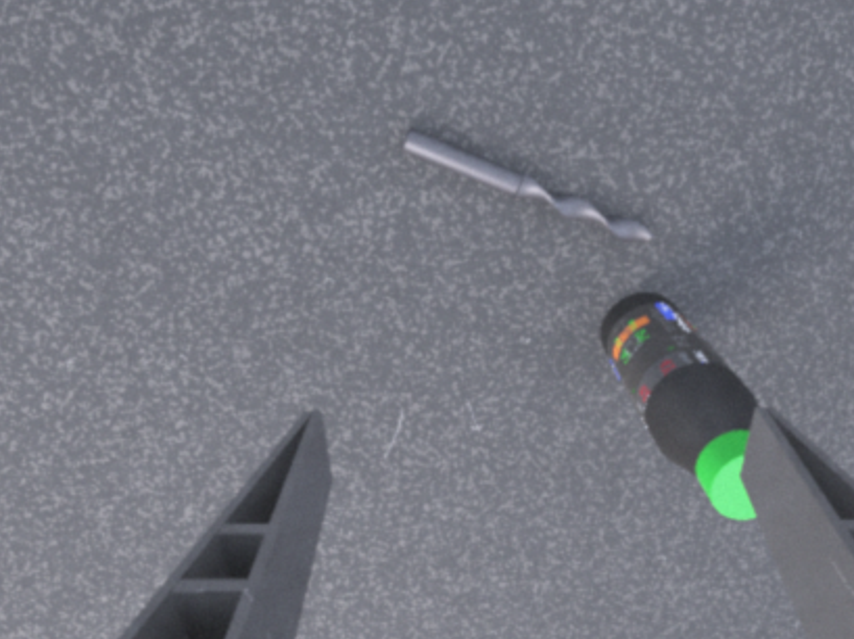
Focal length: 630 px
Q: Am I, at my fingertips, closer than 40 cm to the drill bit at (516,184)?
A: Yep
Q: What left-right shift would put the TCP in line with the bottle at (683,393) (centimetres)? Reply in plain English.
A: Measured left/right from the fingertips, the bottle at (683,393) sits 7.3 cm right.
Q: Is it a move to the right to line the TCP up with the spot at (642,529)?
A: Yep
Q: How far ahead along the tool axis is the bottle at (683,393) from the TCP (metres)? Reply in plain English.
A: The approach depth from the fingertips to the bottle at (683,393) is about 0.113 m.
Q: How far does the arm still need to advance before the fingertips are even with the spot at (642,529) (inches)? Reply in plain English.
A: To be level with the spot at (642,529), the gripper must still advance 7.2 in.
